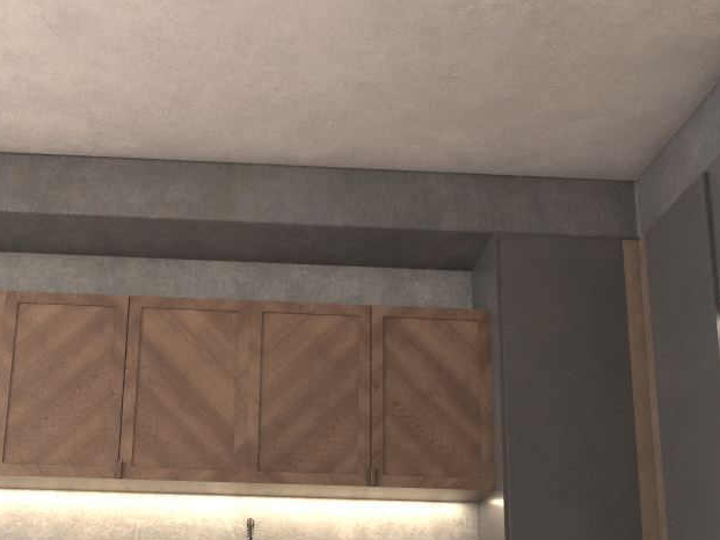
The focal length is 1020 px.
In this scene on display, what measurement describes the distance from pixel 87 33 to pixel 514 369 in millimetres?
2300

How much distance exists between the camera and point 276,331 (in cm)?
475

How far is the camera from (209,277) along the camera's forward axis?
5182mm

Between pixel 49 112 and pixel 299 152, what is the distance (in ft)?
3.71

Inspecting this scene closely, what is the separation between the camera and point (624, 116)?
4551 mm

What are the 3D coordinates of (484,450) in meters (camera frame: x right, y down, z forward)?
(0.57, 0.82, 4.66)

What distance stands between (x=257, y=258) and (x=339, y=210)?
58cm

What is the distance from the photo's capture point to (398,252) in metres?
5.13

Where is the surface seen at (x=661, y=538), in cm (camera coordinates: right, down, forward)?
(131, 116, 443)

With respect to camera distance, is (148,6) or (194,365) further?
(194,365)

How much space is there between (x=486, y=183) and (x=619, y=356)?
1.03 m

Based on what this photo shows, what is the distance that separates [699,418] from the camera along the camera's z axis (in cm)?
417

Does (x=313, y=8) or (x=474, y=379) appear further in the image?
(x=474, y=379)

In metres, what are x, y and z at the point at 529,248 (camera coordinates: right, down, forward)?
(0.79, -0.09, 4.89)

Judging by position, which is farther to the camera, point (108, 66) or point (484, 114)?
point (484, 114)

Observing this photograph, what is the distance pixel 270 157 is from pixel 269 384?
1.06 metres

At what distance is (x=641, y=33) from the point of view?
4.00 m

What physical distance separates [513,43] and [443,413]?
1654mm

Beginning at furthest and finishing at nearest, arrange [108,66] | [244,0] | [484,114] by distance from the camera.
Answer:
[484,114] > [108,66] > [244,0]

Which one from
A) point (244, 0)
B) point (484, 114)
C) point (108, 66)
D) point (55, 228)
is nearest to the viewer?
point (244, 0)

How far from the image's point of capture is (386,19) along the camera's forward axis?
3892mm

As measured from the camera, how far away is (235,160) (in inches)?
192

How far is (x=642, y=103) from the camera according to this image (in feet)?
14.6
